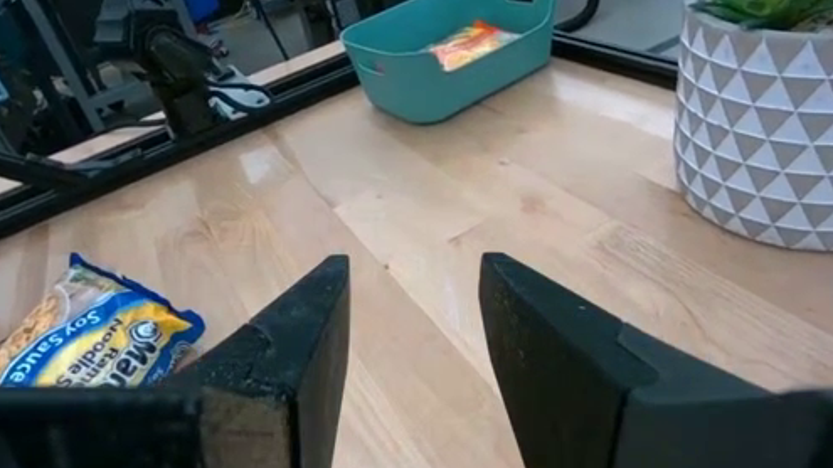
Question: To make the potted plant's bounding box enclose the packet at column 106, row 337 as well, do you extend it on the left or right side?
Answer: left

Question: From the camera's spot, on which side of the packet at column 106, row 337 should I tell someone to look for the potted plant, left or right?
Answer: right

